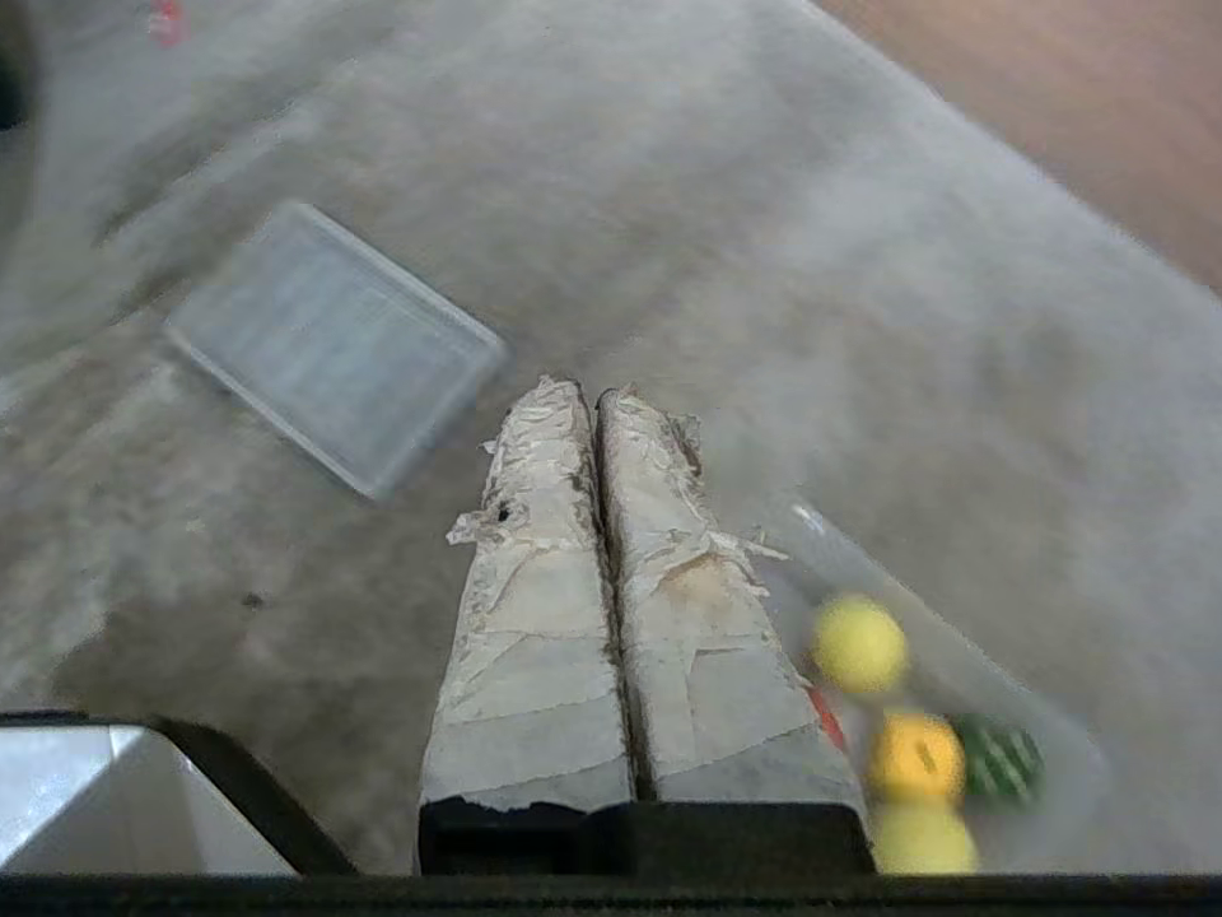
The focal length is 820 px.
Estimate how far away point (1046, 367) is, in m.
0.69
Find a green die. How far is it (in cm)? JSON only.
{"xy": [1002, 760], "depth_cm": 54.8}
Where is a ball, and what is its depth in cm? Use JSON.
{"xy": [857, 646], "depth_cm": 57.6}
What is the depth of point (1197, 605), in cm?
62.2
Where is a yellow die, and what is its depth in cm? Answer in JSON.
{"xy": [918, 758], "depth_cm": 55.3}
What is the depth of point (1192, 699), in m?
0.60
